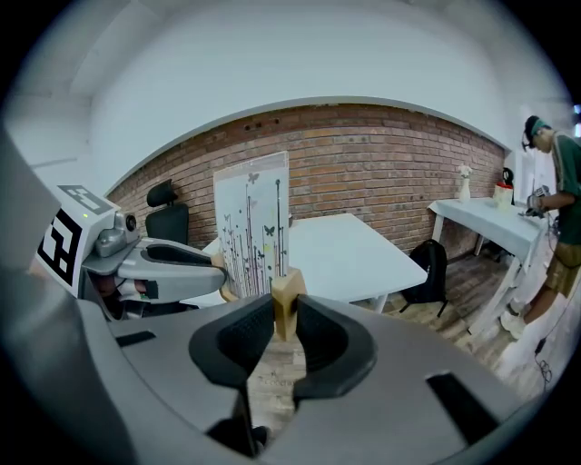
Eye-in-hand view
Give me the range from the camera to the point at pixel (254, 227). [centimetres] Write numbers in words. Eleven centimetres
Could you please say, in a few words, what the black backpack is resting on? The floor
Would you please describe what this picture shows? A wide-angle gripper camera view shows black jaws in front of an upright clear-edged panel decorated with butterflies and stems, with white tables, a brick wall and a person standing at the right in the background.
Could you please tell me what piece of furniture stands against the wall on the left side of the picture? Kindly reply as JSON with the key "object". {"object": "office chair"}
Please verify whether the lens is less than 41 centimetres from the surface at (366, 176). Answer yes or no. No
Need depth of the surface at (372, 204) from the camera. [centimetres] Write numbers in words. Eighty-seven centimetres
